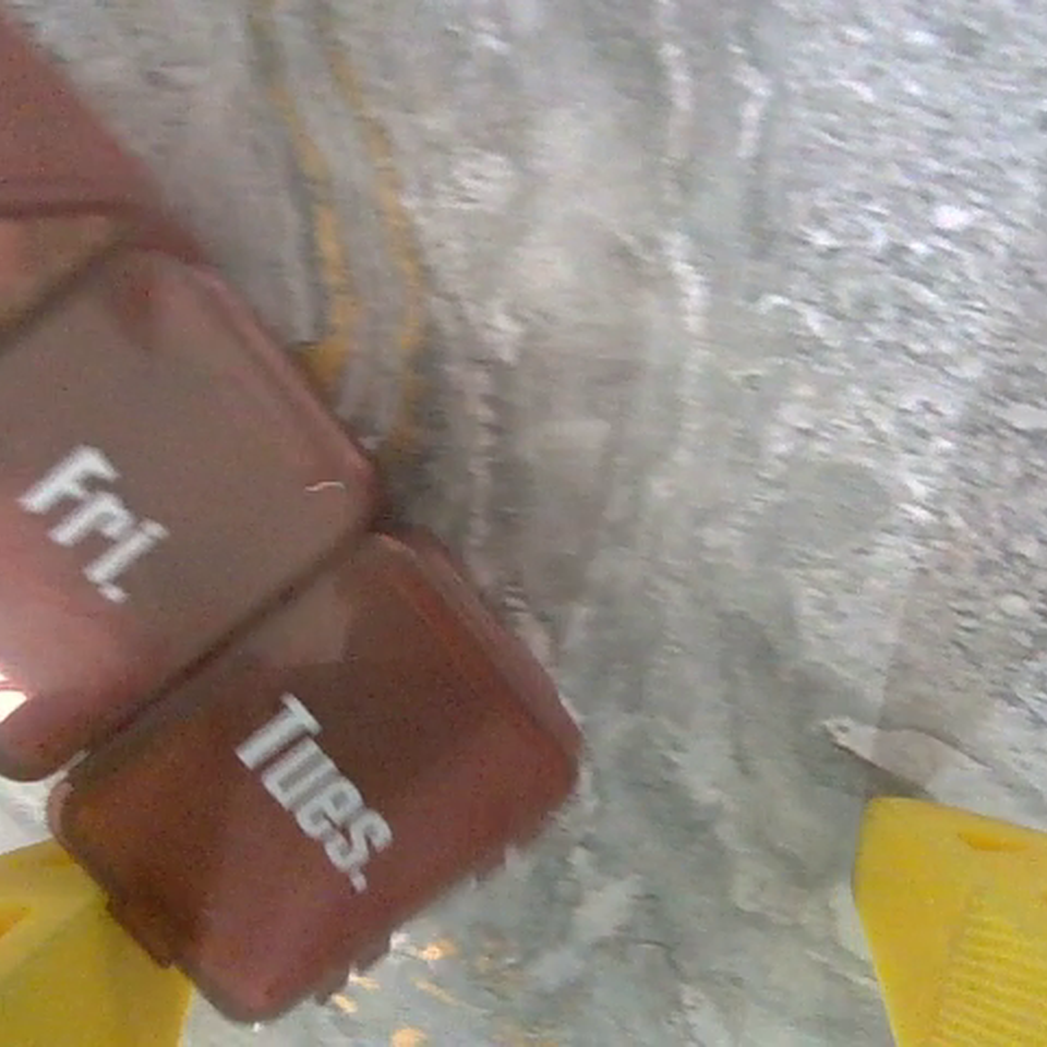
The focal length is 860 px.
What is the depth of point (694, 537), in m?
0.092
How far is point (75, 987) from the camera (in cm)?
6.7
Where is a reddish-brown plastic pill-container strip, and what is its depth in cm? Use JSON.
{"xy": [360, 753], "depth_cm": 6.7}
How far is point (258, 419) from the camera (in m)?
0.064
